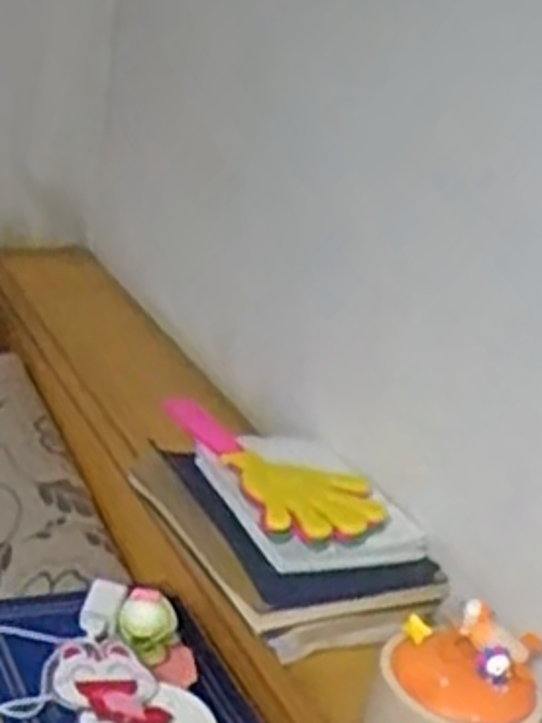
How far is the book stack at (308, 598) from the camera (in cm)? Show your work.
Endpoints: (127, 476), (445, 599)
Actual size ~ 29.4 cm
Apparent size = sqrt((445 - 127)**2 + (599 - 476)**2) = 341 px
Focal length ~ 1150 px
Distance = focal length * actual size / apparent size = 1150 * 29.4 / 341 = 99.1 cm
